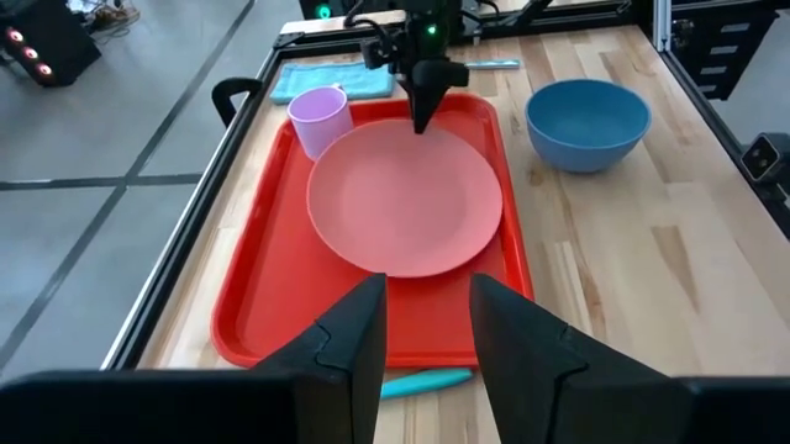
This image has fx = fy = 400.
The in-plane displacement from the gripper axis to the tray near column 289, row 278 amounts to 144 mm left and 172 mm down.
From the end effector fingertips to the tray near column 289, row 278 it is 409 mm.
